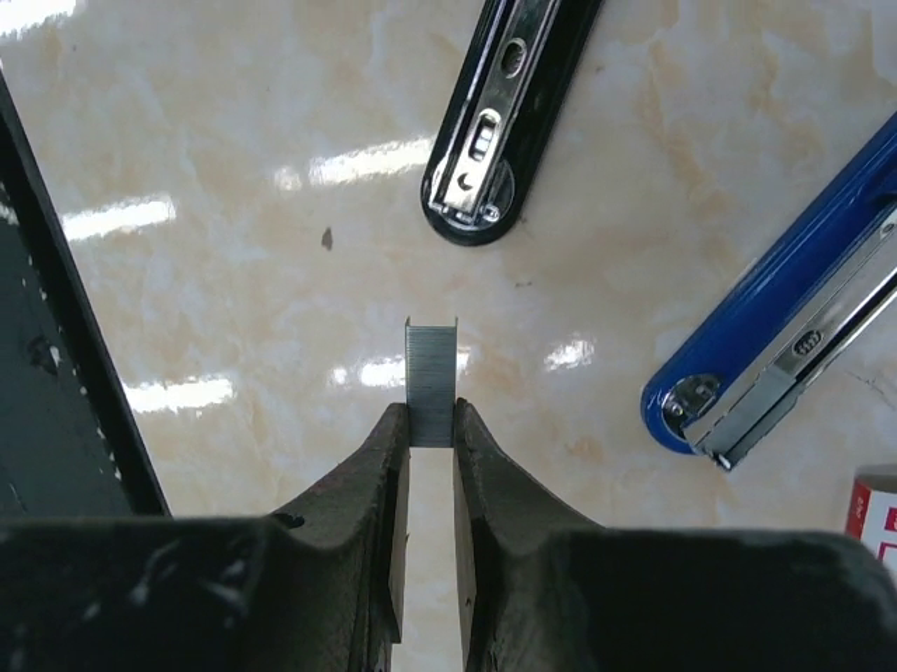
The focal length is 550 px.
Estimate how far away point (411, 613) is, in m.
0.27
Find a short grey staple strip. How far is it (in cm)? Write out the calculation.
Location: (430, 346)
Opposite edges: (407, 386), (454, 386)
Size in pixels = 454 - 407 = 47 px
Physical size: about 1.2 cm
Distance = focal length * physical size / size in pixels = 550 * 1.2 / 47 = 14.0 cm
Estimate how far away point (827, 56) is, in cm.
16.5
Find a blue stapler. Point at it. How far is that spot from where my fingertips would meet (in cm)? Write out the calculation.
Where the fingertips would meet: at (434, 415), depth: about 14.9 cm
Blue stapler: at (827, 279), depth: about 17.0 cm
Ahead = object depth - fingertip depth = 17.0 - 14.9 = 2.1 cm
Right of the fingertips: about 12.2 cm
Down from the fingertips: about -3.9 cm
Distance = sqrt(ahead^2 + right^2 + down^2) = sqrt(2.1^2 + 12.2^2 + (-3.9)^2) = 13.0 cm
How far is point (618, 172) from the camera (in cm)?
18.7
